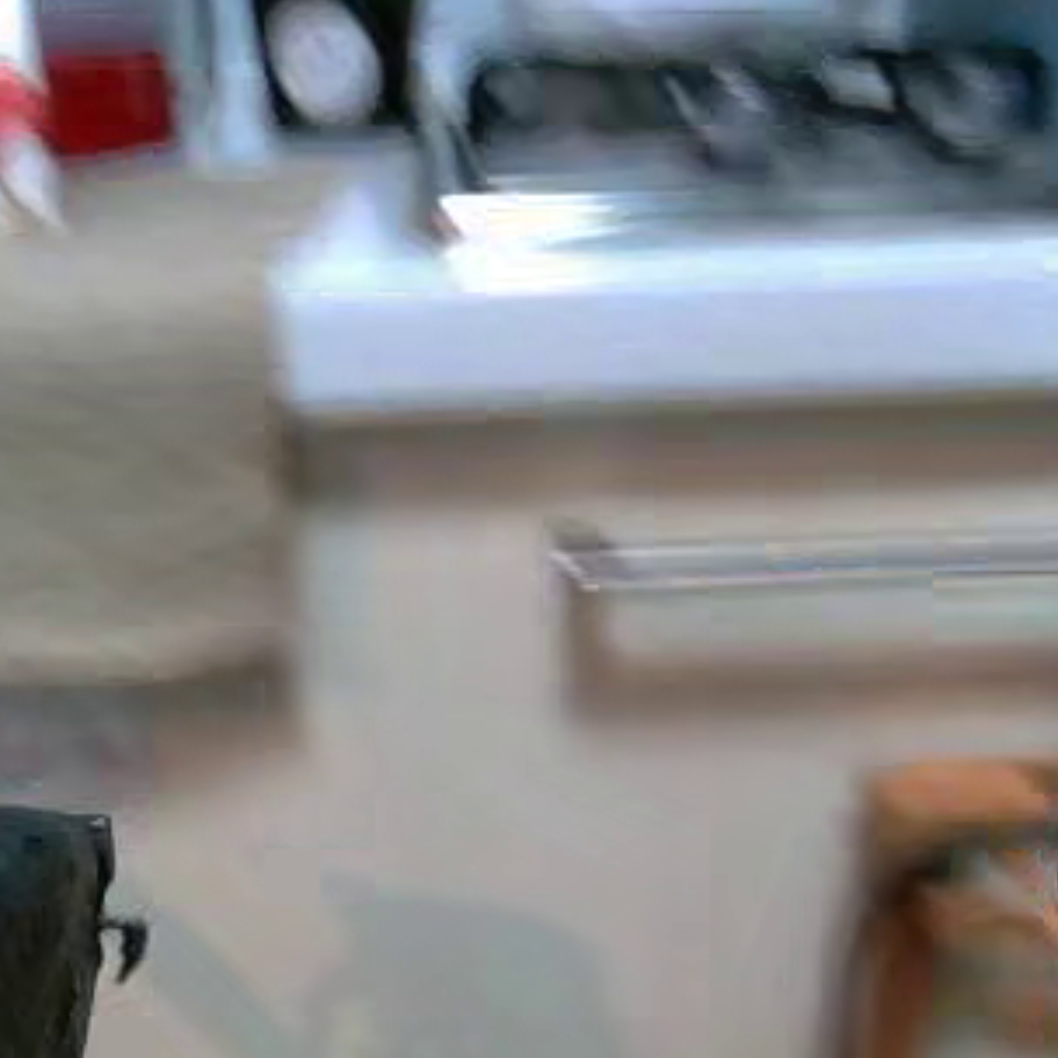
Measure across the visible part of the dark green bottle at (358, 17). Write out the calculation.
Physical size ~ 8.9 cm
Opposite edges: (255, 17), (419, 17)
Size in the image = 419 - 255 = 164 px
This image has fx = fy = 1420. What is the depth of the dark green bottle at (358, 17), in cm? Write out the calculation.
Distance = focal length * physical size / size in the image = 1420 * 8.9 / 164 = 77.1 cm
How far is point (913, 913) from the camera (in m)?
0.468
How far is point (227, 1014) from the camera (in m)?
0.515
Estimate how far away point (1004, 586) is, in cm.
44.3
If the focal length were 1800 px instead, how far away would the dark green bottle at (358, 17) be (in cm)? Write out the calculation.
Distance = focal length * physical size / size in the image = 1800 * 8.9 / 164 = 97.7 cm
